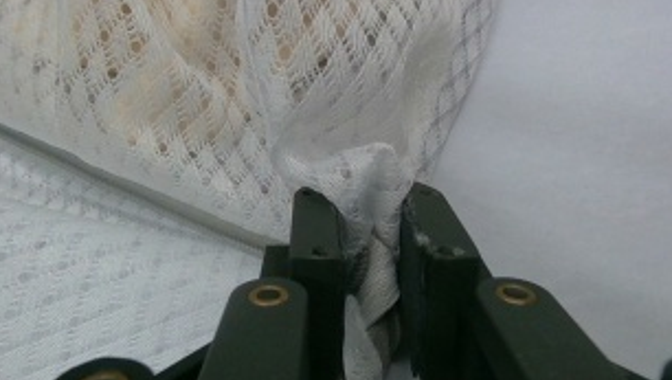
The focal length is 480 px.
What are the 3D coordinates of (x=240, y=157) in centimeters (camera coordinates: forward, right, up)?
(14.4, -2.9, 1.0)

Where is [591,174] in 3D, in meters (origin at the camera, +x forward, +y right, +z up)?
(0.119, 0.064, 0.004)

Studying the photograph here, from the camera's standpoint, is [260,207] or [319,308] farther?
[260,207]

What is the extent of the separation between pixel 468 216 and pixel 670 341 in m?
0.053

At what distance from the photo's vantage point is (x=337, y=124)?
0.419 ft

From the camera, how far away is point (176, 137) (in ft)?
0.499

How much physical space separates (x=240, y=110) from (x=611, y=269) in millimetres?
110

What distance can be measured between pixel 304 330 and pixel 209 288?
0.083 m

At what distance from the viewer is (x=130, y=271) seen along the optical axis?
0.150m

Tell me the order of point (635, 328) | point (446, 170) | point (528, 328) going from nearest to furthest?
point (528, 328) → point (635, 328) → point (446, 170)

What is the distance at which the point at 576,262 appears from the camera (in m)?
0.116

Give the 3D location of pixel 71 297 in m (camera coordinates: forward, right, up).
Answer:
(0.147, -0.082, -0.034)

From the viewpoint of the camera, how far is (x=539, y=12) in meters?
0.140

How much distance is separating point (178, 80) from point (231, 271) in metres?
0.065

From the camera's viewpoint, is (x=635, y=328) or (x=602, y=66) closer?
(x=635, y=328)

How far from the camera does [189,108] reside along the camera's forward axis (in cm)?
15.3

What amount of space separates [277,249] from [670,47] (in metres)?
0.115

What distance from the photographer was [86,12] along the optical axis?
0.170 metres

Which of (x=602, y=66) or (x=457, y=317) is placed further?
(x=602, y=66)

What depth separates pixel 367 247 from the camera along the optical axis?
103mm

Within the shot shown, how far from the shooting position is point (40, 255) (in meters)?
0.160

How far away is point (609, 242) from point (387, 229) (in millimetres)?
56

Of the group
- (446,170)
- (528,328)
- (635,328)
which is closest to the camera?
(528,328)
